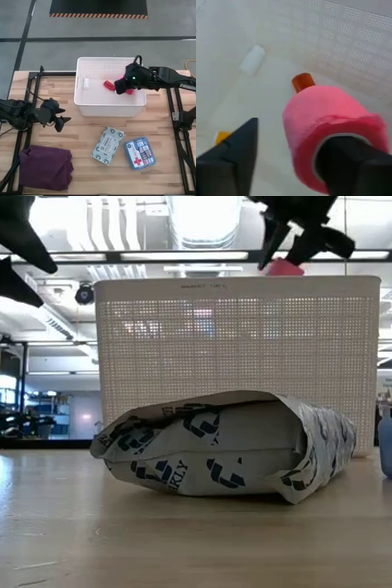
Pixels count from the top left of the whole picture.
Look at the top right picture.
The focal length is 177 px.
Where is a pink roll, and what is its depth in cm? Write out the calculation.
Position in the image: (332, 131)
Edges: (291, 156), (364, 108)
Size in the image = sqrt((364 - 291)**2 + (156 - 108)**2) = 87 px
Physical size ~ 4.4 cm
Depth = focal length * physical size / size in the image = 177 * 4.4 / 87 = 9.0 cm
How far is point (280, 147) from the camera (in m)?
0.36
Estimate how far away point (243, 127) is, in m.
0.09
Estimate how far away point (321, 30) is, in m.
0.28
